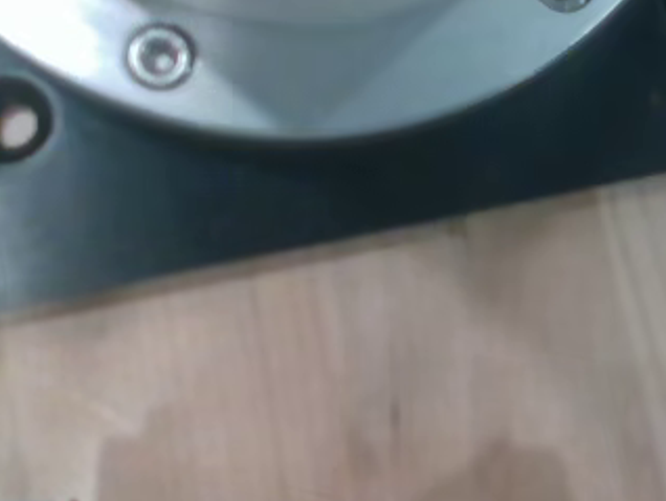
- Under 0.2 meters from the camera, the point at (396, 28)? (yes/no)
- Yes.
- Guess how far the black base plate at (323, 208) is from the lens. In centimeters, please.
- Approximately 16.3 centimeters.
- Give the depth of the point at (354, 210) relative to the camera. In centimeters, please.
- Approximately 16.2 centimeters.
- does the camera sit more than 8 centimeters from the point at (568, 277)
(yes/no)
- Yes.
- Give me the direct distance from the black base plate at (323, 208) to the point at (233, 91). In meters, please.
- Approximately 0.018 meters.
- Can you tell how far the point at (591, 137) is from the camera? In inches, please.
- Approximately 6.4 inches.
